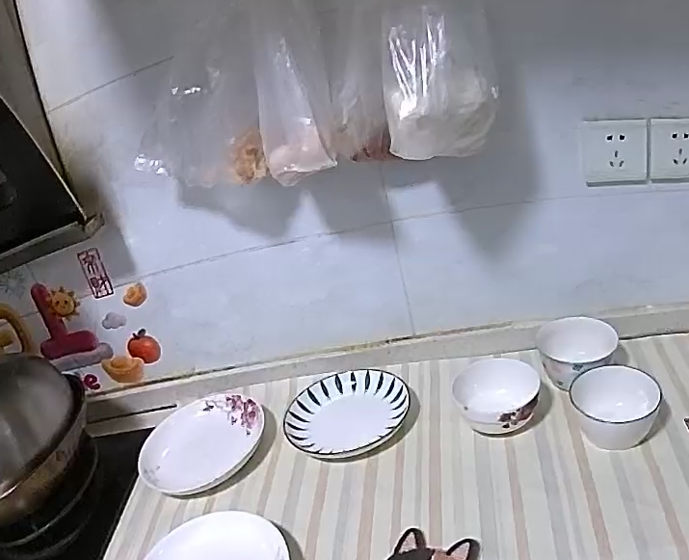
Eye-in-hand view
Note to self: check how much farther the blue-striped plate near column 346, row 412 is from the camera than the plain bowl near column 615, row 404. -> Approximately 17.9 centimetres.
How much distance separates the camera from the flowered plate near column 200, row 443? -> About 83.9 centimetres.
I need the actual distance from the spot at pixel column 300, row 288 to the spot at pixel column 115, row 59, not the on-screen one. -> approx 42.8 centimetres
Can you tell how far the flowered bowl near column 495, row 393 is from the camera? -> Looks like 72.3 centimetres.
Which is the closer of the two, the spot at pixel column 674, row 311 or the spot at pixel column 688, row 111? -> I'd say the spot at pixel column 688, row 111.
